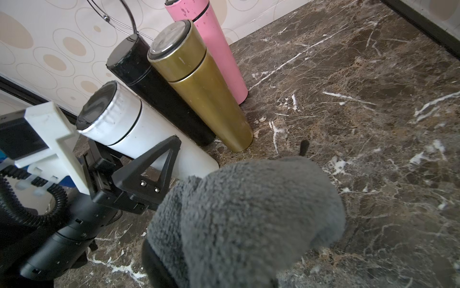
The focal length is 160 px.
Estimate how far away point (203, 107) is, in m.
0.227
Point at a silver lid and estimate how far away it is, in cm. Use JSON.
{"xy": [173, 34], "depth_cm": 17.2}
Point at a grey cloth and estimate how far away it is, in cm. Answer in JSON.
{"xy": [233, 239], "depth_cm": 6.0}
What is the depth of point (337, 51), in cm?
34.0
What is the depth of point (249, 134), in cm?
31.5
